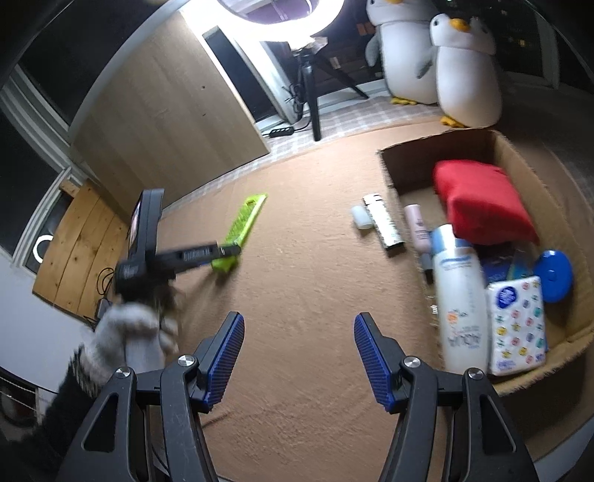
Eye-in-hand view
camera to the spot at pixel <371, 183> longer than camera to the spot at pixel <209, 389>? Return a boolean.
True
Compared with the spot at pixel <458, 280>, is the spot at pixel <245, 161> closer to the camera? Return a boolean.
False
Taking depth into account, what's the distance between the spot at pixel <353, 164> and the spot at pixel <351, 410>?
Around 0.333 m.
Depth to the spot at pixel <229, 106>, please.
The camera is 0.387 m from the spot at pixel <229, 106>.
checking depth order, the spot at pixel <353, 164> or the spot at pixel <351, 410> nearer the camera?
That's the spot at pixel <351, 410>.
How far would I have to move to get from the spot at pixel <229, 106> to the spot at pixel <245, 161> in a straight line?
The distance is about 0.138 m.
